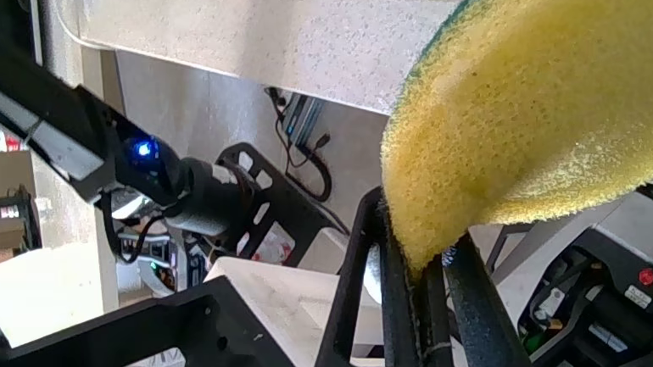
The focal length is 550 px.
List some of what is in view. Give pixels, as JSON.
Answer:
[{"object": "yellow-and-green sponge", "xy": [572, 74]}]

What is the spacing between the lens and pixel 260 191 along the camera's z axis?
68.8 centimetres

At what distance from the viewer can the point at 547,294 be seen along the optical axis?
1078mm

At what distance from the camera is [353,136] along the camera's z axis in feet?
6.18

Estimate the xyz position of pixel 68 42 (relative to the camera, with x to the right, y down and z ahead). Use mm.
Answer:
(-562, -304, 1241)

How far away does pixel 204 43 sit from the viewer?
74.4cm

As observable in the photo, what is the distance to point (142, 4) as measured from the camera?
89.8 cm

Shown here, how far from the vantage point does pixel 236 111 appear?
8.080 feet

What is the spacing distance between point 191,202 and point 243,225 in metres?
0.08

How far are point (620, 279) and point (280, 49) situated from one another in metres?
0.74

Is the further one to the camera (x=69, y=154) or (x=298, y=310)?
(x=69, y=154)

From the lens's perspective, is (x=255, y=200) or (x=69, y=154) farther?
(x=255, y=200)

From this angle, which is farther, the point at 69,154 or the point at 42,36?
the point at 42,36

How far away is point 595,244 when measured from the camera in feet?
3.22

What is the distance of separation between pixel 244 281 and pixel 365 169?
4.930 ft

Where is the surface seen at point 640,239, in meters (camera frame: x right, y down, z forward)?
(0.544, 0.096, 0.911)

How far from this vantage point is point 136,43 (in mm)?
934

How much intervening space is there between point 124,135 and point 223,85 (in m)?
2.04
